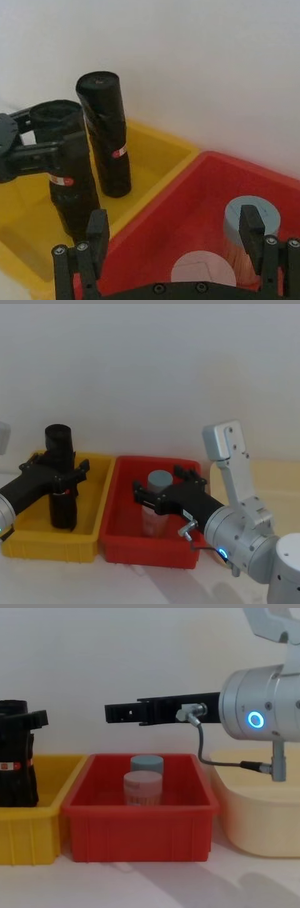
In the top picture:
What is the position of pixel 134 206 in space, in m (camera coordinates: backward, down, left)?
(-0.324, 0.058, 0.016)

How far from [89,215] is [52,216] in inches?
2.95

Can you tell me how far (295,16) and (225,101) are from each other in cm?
12.2

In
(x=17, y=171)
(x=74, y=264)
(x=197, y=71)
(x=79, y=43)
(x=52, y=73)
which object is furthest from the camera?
(x=52, y=73)

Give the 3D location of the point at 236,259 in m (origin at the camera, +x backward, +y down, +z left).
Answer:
(-0.294, 0.103, -0.082)

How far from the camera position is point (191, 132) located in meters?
0.43

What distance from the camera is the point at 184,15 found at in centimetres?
35.5

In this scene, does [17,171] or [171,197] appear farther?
[171,197]

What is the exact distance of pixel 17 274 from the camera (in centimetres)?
26.9

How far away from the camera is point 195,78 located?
387 millimetres

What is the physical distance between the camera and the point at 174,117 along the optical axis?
0.44 meters

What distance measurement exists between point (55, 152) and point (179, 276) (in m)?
0.13

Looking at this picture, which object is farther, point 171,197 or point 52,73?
point 52,73

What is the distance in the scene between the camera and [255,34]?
0.31m

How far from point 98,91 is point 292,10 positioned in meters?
0.20

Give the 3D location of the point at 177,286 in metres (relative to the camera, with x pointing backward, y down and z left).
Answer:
(-0.112, 0.049, -0.010)

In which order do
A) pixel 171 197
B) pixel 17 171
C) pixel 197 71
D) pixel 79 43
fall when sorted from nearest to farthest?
pixel 17 171
pixel 171 197
pixel 197 71
pixel 79 43

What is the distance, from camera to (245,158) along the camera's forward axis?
15.48 inches

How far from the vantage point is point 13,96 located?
0.67 meters

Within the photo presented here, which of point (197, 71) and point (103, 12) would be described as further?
point (103, 12)

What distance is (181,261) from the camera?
0.25 metres

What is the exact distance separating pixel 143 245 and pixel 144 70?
0.775ft

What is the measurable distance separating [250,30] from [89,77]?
7.13 inches
